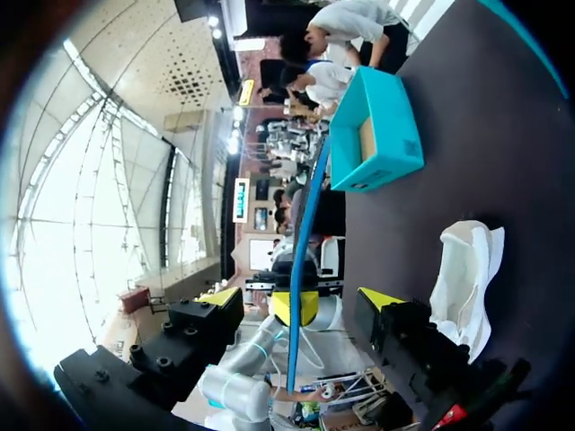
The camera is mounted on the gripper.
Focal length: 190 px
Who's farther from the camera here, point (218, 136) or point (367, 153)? Point (218, 136) sits farther back.
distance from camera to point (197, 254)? Maybe 21.4 feet.
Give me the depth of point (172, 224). Close to 17.7 feet.
